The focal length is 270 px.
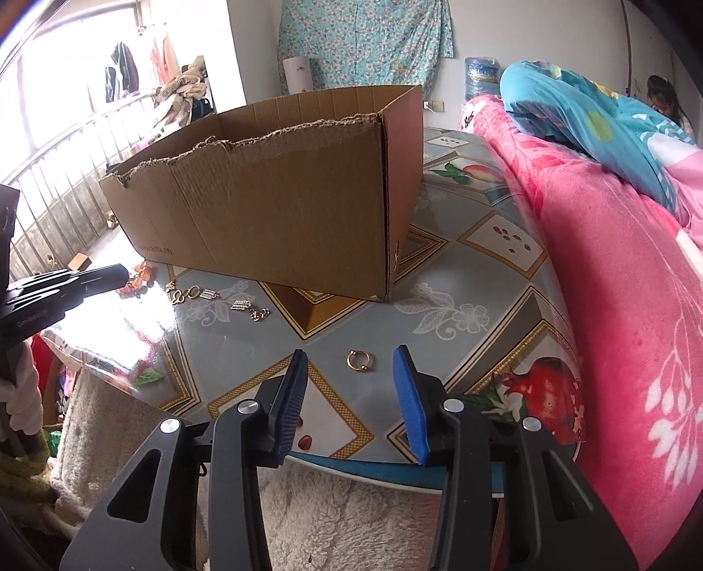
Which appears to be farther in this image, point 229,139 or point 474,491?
point 229,139

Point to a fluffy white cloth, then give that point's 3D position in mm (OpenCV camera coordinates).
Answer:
[334, 518], at (-7, 107, 92)

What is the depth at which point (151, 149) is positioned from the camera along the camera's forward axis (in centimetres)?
23.1

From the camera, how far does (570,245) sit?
186 millimetres

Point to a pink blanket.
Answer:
(615, 307)

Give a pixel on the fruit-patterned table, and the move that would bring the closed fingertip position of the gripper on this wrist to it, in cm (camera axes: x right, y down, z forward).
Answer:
[439,272], offset (6.4, -4.9, 5.5)

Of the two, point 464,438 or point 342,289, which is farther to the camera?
point 342,289

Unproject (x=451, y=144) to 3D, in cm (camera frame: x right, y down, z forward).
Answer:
(17.2, -24.3, 37.9)

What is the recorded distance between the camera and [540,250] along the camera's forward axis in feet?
0.62

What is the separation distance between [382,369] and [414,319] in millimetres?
38

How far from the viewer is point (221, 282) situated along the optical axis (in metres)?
0.21

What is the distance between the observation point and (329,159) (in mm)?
110

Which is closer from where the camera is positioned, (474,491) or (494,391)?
(474,491)

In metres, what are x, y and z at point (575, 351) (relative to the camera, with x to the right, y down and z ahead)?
(0.155, 0.042, 0.132)

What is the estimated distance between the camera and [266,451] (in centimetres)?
6.1

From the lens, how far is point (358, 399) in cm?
13.1

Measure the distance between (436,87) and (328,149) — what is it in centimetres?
219.2

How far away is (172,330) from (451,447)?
7.93 inches

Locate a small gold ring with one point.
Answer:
(356, 360)

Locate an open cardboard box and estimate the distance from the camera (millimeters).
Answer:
(272, 219), 148 millimeters

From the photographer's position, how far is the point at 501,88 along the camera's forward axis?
37.1 cm

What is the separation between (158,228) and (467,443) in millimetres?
262

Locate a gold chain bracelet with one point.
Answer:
(239, 305)
